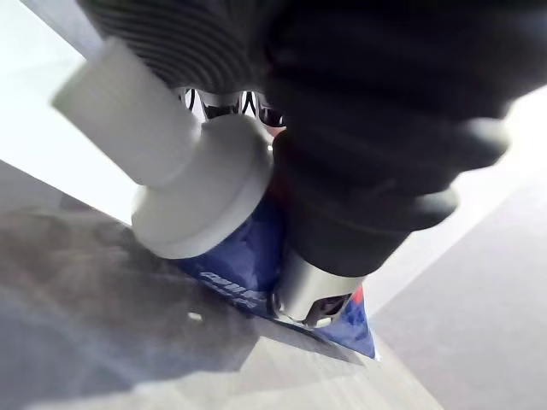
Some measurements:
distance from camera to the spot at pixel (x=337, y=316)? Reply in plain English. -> The depth is 10.3 cm.
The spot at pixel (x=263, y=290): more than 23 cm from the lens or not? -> no
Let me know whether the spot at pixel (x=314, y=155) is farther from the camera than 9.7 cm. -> no
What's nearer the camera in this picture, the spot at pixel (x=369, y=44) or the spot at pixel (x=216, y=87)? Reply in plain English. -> The spot at pixel (x=369, y=44), it seems.
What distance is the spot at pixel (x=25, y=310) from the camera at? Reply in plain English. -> That's 7.2 cm.
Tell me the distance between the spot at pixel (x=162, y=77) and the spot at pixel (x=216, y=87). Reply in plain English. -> Straight line: 1.6 cm.
